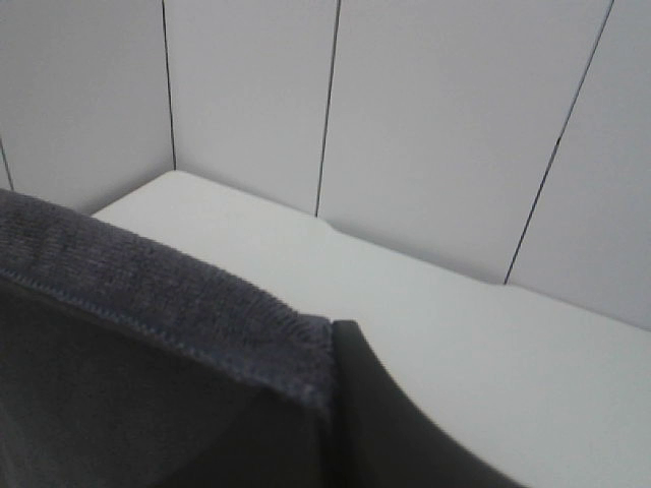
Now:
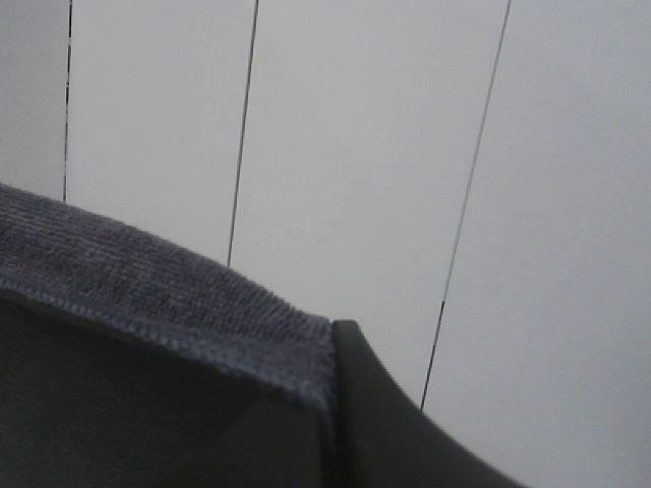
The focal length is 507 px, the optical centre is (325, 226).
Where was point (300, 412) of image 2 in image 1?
on the gripper
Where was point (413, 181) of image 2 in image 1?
out of view
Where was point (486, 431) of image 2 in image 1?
[594, 257]
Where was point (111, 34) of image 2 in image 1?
out of view
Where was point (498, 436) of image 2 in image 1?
[606, 263]
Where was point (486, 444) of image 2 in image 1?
[592, 270]
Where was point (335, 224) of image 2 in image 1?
[451, 36]
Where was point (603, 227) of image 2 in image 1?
out of view
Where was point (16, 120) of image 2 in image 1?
out of view
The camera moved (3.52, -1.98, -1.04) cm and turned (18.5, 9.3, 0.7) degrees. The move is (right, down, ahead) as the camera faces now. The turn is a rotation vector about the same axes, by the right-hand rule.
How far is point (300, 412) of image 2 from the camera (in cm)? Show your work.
In image 1: it moves with the camera, so can't triangulate
Depth by eye ~ 7.9 cm
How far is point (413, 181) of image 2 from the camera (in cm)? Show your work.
In image 1: out of view, so can't triangulate
Depth by eye ~ 75.3 cm
